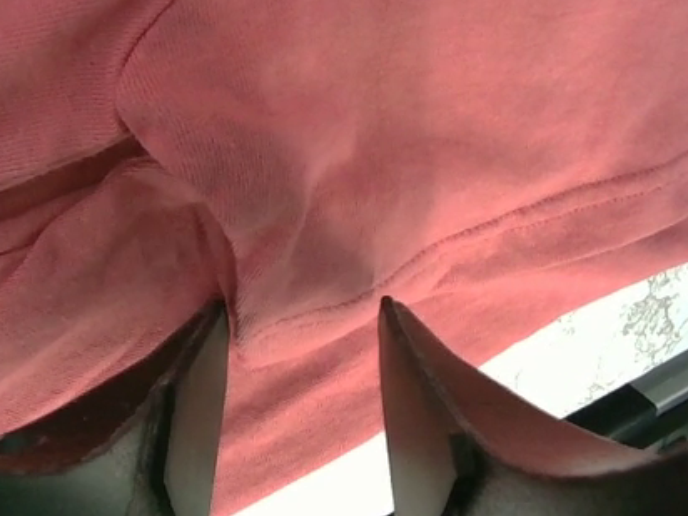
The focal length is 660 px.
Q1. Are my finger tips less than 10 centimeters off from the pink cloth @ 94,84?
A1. Yes.

